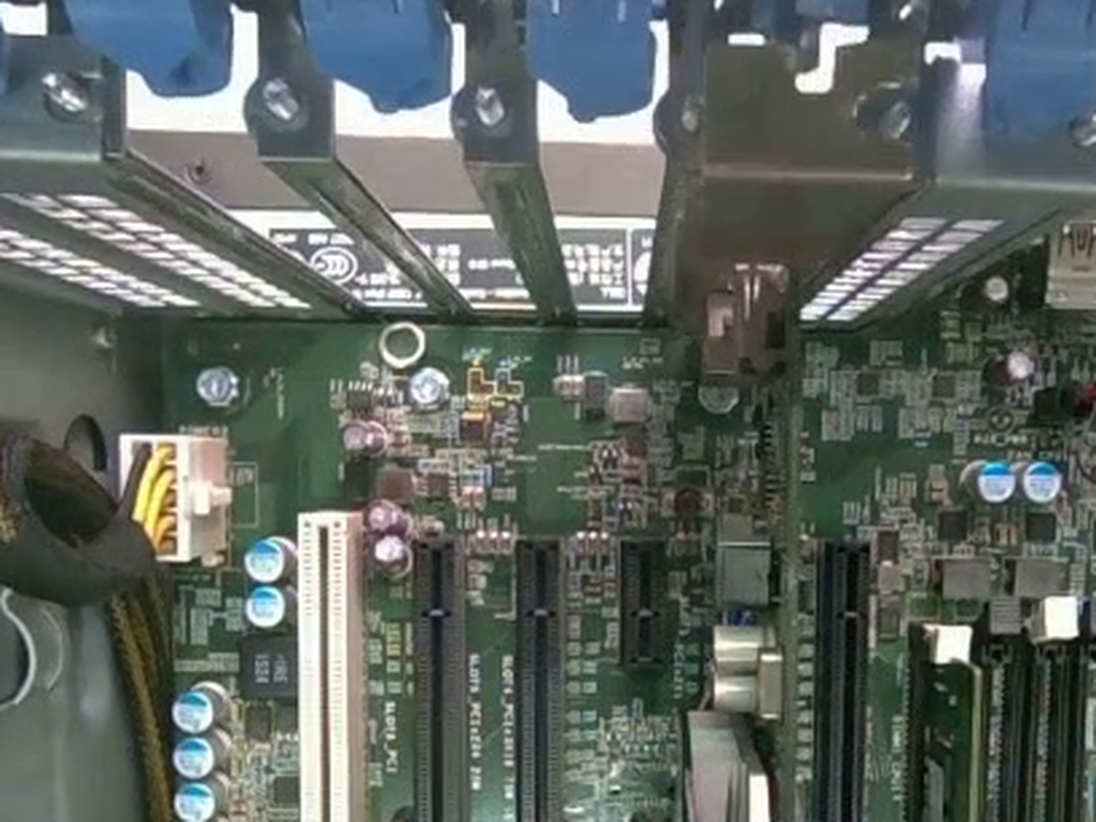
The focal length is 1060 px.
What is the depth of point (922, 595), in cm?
22.1
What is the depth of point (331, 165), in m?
0.11
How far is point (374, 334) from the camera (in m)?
0.21
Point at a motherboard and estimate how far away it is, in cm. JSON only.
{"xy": [1089, 662], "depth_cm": 21.7}
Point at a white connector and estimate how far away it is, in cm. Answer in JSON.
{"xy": [197, 495], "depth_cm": 19.3}
